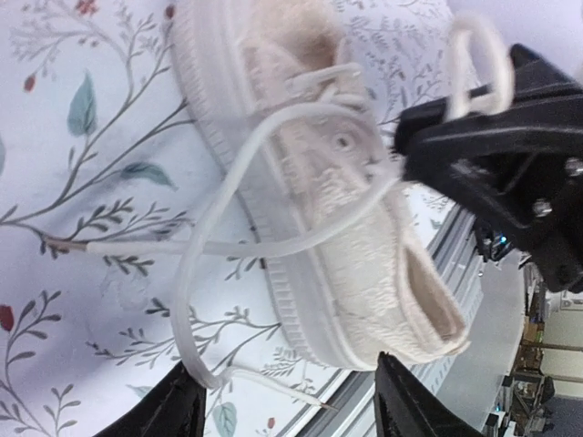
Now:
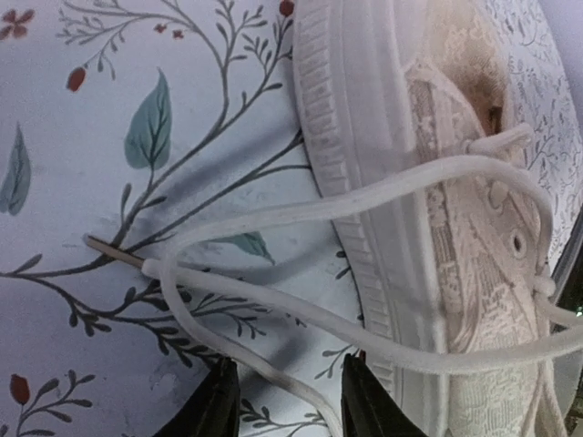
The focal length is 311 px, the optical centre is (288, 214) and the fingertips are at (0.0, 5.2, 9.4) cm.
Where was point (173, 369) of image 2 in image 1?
[116, 277]
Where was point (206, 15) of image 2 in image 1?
[112, 27]
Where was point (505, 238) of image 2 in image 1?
[328, 138]
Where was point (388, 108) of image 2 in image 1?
[229, 68]
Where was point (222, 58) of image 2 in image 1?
[126, 55]
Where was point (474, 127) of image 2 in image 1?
[295, 70]
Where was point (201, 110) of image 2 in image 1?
[115, 93]
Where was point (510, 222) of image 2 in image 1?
[334, 128]
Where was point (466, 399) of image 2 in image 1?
[333, 263]
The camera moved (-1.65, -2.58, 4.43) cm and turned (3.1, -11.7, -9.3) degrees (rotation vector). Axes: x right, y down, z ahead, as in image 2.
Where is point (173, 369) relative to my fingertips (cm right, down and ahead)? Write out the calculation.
In image 1: (116, 277)
Lens distortion: too large to triangulate
Depth ≈ 8.7 cm
Right of the camera ≈ -3.7 cm
Down from the camera ≈ 5.0 cm
From the fingertips = (right, down, depth) − fingertips = (-3.7, 5.0, 8.7) − (0.0, 5.2, 9.4) = (-3.7, -0.2, -0.7) cm
Between the fingers? maybe
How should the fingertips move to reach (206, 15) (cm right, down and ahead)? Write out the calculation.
In image 1: (112, 27)
Lens distortion: too large to triangulate
Depth ≈ 9.2 cm
Right of the camera ≈ -2.9 cm
Down from the camera ≈ -7.0 cm
From the fingertips = (right, down, depth) − fingertips = (-2.9, -7.0, 9.2) − (0.0, 5.2, 9.4) = (-2.9, -12.2, -0.2) cm
Between the fingers? no
